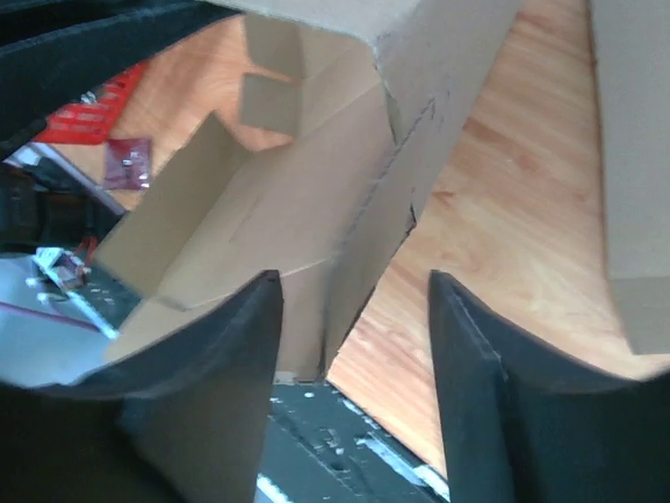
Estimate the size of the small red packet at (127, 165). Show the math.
Real size ≈ 5.7 cm
Endpoints: (127, 139), (127, 189)
Apparent size = 189 − 139 = 50 px
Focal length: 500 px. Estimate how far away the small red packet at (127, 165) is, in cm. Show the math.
Distance from the camera = focal length × real size / apparent size = 500 × 5.7 / 50 = 57.0 cm
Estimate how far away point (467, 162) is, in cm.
42.9
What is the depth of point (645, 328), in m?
0.35
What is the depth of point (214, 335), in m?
0.09
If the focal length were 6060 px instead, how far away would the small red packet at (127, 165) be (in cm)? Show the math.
Distance from the camera = focal length × real size / apparent size = 6060 × 5.7 / 50 = 690.8 cm
